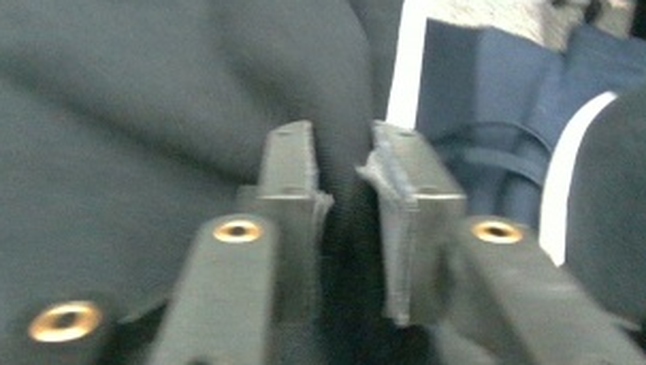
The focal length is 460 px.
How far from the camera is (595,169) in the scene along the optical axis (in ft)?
0.801

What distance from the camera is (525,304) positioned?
0.064 metres

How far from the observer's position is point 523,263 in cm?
7.2

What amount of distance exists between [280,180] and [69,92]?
0.174 meters

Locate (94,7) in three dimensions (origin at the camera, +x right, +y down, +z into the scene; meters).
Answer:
(-0.123, -0.094, 0.243)

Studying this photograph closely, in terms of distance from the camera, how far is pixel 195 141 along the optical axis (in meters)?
0.202

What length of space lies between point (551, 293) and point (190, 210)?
0.151 metres

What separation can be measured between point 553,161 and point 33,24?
1.002 ft

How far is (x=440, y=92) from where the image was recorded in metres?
0.341

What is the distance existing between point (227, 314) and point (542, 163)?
274 mm

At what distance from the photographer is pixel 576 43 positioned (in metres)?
0.364

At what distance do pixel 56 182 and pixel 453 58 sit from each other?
287 mm

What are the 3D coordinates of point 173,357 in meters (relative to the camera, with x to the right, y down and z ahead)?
(-0.017, 0.020, 0.053)

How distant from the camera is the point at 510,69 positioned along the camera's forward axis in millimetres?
352

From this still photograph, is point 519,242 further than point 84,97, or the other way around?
point 84,97

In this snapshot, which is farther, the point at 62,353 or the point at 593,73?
the point at 593,73

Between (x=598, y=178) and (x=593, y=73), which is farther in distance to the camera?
(x=593, y=73)

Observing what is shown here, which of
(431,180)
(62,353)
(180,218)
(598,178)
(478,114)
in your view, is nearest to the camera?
(62,353)

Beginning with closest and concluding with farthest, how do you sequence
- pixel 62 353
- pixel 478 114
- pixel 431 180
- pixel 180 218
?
pixel 62 353 < pixel 431 180 < pixel 180 218 < pixel 478 114

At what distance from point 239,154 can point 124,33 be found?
0.101 meters

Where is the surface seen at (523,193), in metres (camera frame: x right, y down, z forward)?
(0.120, 0.006, 0.281)

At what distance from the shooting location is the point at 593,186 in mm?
241

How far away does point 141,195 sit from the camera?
0.193 m
